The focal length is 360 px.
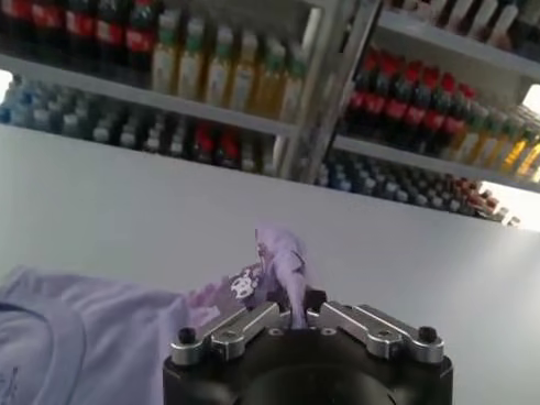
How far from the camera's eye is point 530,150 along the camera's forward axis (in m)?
1.213

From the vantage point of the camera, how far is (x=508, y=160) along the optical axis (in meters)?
1.233

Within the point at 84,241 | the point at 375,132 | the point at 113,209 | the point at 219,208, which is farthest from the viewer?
the point at 375,132

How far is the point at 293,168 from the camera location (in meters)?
1.121

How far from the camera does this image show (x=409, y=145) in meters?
1.181

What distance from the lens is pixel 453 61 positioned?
1.371 metres

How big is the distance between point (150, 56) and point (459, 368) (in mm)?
954

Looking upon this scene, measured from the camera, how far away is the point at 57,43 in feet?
2.994

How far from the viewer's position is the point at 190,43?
0.948 meters

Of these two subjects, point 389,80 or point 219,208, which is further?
point 389,80

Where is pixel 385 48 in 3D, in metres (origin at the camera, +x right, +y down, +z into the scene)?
(0.413, -0.547, 1.296)

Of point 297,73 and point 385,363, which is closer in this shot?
point 385,363

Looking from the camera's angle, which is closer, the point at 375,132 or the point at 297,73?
the point at 297,73

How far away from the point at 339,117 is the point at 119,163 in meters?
0.631

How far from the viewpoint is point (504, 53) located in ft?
3.416

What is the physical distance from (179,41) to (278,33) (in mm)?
344

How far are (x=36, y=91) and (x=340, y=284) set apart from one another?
1.163m

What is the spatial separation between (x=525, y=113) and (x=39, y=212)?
148.7 centimetres

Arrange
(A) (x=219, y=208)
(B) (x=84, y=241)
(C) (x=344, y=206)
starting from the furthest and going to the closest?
(C) (x=344, y=206), (A) (x=219, y=208), (B) (x=84, y=241)

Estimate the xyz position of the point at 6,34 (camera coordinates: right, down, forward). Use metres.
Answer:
(-0.650, -0.412, 0.897)

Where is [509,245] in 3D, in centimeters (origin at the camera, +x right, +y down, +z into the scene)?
(41.3, 7.5, 61.6)

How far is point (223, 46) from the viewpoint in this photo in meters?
0.965

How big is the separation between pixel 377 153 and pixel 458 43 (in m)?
0.373
